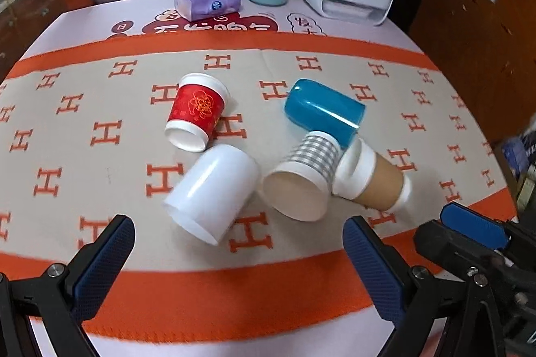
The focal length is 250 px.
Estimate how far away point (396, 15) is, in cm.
178.1
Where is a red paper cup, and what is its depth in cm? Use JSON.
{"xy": [196, 115], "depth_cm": 27.5}
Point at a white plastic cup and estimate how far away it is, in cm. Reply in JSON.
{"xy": [213, 192], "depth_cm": 22.5}
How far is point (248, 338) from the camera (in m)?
0.190
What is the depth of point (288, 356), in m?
0.179
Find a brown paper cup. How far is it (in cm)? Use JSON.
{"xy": [375, 182], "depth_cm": 23.8}
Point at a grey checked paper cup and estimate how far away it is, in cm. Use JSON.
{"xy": [304, 180], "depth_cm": 22.3}
